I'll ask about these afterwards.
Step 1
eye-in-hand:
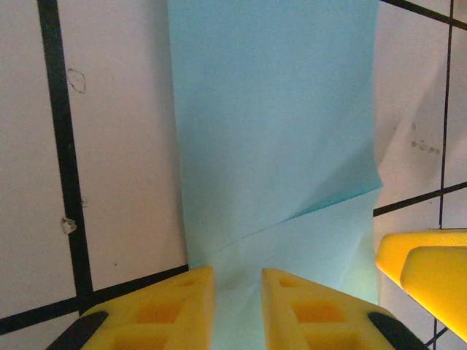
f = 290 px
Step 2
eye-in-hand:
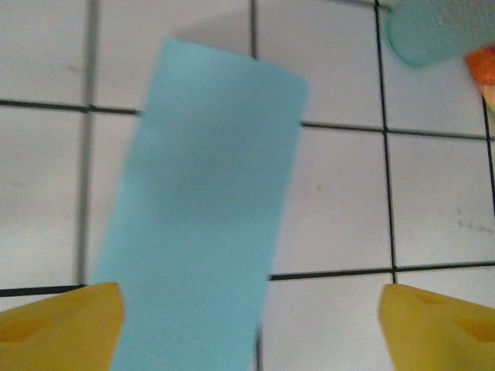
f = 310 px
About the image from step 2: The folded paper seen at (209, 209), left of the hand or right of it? Looks like left.
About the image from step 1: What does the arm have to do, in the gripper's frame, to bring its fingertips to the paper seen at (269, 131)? 12 mm to the right, 41 mm up and 30 mm forward in the hand's frame.
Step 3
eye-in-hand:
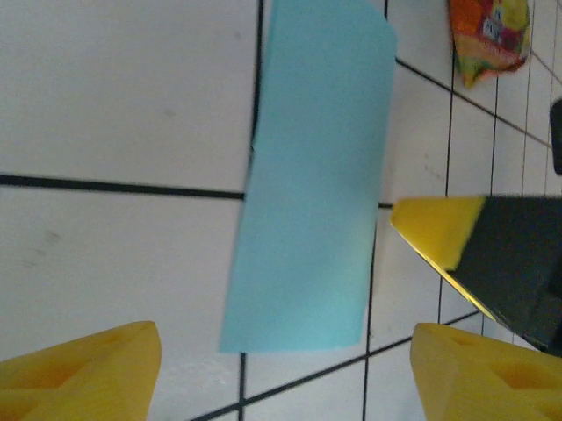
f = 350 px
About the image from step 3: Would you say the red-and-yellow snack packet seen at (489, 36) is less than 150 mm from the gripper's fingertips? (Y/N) N
